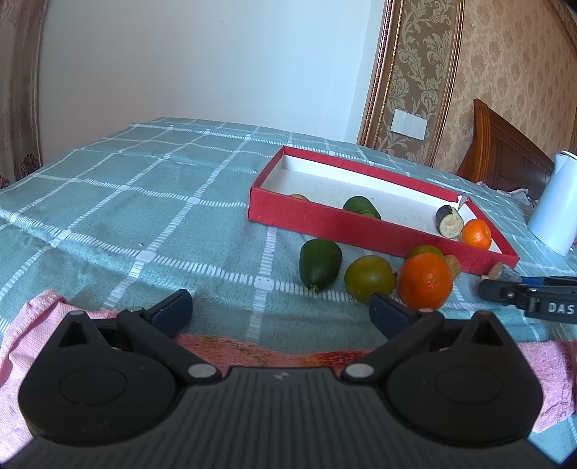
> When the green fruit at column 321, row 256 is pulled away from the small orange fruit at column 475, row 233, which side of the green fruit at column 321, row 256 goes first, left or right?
left
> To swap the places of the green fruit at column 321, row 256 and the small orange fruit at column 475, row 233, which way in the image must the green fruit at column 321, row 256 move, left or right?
right
